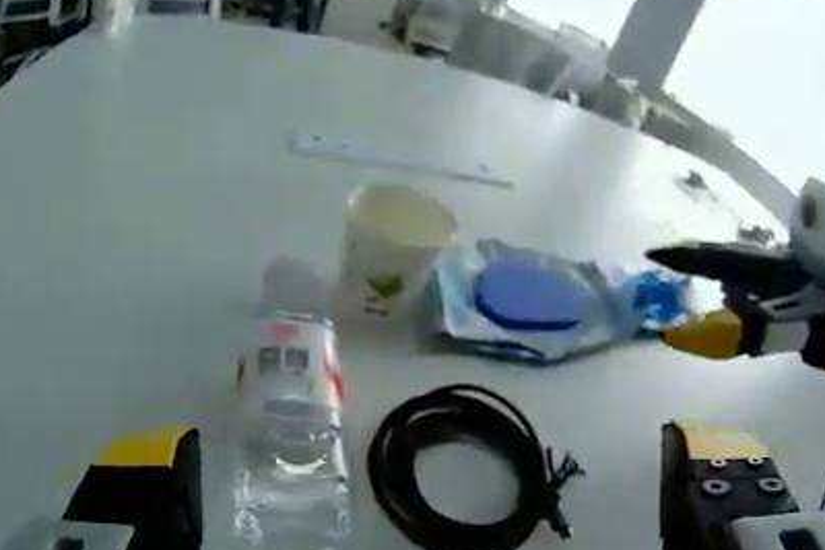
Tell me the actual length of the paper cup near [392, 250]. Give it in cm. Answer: 8.9 cm
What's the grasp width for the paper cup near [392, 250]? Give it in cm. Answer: 5.8 cm
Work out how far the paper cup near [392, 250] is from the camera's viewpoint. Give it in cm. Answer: 25.5 cm
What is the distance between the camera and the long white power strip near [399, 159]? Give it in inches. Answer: 20.6 in
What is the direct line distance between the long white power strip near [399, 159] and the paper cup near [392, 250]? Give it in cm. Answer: 28.8 cm
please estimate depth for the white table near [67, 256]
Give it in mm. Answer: 243 mm
